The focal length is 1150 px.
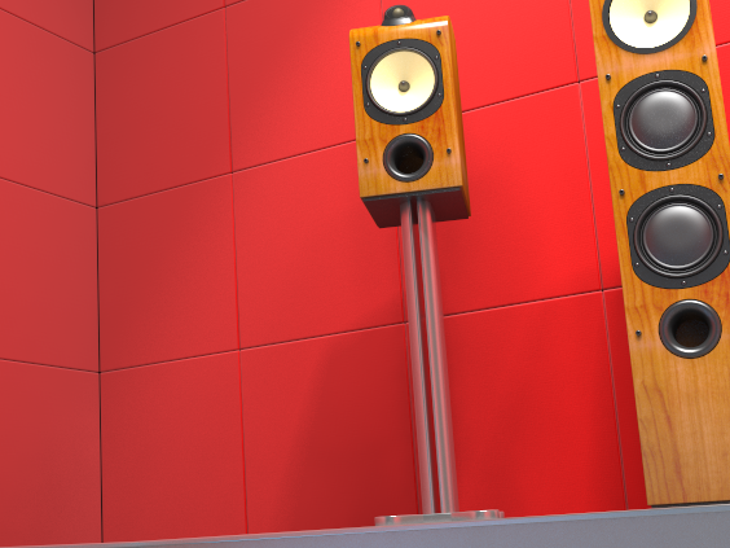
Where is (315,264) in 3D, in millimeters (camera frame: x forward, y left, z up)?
(2999, 131, 23)

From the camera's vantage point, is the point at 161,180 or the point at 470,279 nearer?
the point at 470,279

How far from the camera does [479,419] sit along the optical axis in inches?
106

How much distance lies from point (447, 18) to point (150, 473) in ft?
5.06

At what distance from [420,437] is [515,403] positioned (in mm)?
519

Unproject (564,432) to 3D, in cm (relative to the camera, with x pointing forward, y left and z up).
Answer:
(260, -45, -35)

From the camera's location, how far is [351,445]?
112 inches

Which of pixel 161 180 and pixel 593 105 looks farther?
pixel 161 180

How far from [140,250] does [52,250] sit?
0.82ft

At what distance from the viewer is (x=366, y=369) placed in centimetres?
287

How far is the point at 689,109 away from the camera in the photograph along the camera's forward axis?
6.63 feet

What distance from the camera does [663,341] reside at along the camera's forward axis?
1959mm

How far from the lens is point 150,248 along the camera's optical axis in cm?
329

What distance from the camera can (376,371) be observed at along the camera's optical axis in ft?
9.38

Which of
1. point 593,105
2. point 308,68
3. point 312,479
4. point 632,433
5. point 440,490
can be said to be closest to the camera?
point 440,490

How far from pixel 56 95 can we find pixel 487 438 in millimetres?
1638

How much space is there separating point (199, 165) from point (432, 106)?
113 centimetres

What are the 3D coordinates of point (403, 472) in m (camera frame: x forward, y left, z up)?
(2.78, -0.09, -0.48)

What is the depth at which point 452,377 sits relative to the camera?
2.75m

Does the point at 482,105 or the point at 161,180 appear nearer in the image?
the point at 482,105

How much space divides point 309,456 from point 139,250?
841 millimetres

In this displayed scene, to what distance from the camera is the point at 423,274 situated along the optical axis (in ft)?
7.43

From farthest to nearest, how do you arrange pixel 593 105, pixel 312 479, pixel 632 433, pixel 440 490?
pixel 312 479 → pixel 593 105 → pixel 632 433 → pixel 440 490
